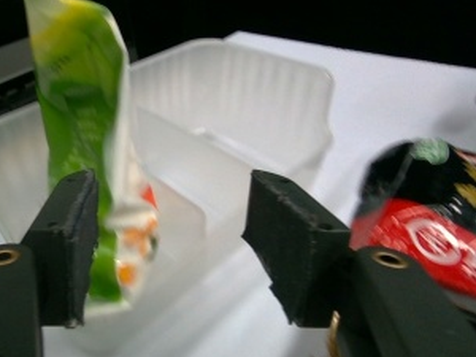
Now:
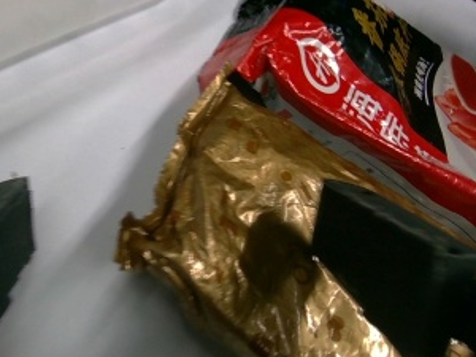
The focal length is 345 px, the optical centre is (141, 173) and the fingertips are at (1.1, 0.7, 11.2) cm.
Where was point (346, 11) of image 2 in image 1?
[449, 188]
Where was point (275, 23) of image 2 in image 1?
[386, 214]
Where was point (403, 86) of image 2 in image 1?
out of view
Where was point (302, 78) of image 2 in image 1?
[420, 256]
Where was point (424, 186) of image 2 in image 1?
out of view
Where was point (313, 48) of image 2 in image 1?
[423, 228]
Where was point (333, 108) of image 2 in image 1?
[458, 277]
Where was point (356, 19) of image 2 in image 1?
[459, 193]
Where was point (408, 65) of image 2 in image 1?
out of view
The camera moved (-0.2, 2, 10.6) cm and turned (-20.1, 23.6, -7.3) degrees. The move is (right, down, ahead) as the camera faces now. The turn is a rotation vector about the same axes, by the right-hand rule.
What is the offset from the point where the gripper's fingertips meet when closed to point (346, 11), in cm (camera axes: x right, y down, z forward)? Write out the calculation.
Match in image 1: (449, 188)
Lens distortion: small
Corrected for the turn = (449, 188) rotated by (20.1, -23.6, 7.3) degrees = (262, 97)
Parallax in y = 97 - 11 = 86 px
Pixels from centre = 97 - 173 = -76 px
Depth = (focal length * move down - pixels from centre * move ahead) / parallax = (345 * 2 - (-76) * 10.6) / 86 = (690 - (-805.6)) / 86 = 1495.6 / 86 = 17.4 cm
Right of the camera ≈ 10.5 cm
Down from the camera ≈ -8.3 cm
From the fingertips = (right, down, depth) - fingertips = (10.5, -8.3, 17.4) - (1.1, 0.7, 11.2) = (9.4, -9.0, 6.2) cm
Is that point where the fingertips would close? no
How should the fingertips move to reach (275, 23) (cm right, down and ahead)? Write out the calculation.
Match in image 1: (386, 214)
Lens distortion: small
Corrected for the turn = (386, 214) rotated by (20.1, -23.6, 7.3) degrees = (215, 111)
Parallax in y = 111 - 23 = 88 px
Pixels from centre = 111 - 173 = -62 px
Depth = (focal length * move down - pixels from centre * move ahead) / parallax = (345 * 2 - (-62) * 10.6) / 88 = (690 - (-657.2)) / 88 = 1347.2 / 88 = 15.3 cm
Right of the camera ≈ 6.0 cm
Down from the camera ≈ -6.8 cm
From the fingertips = (right, down, depth) - fingertips = (6.0, -6.8, 15.3) - (1.1, 0.7, 11.2) = (4.9, -7.5, 4.1) cm
Is that point where the fingertips would close? no
